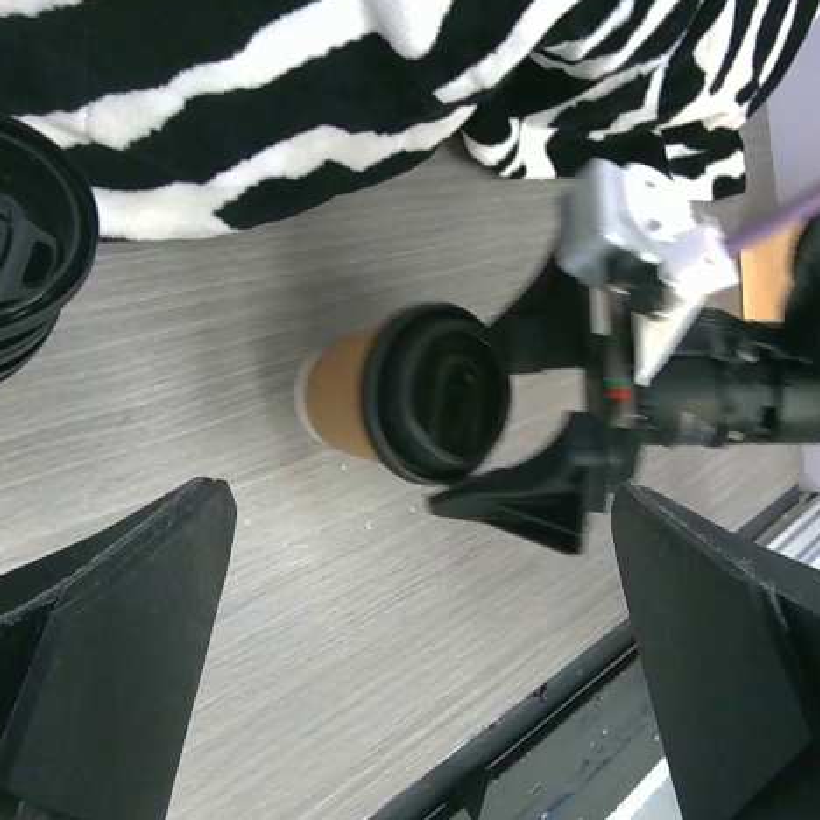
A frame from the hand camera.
[request] Edge to edge, how wide is the cup @ column 409, row 395 (mm)?
[reply] 104
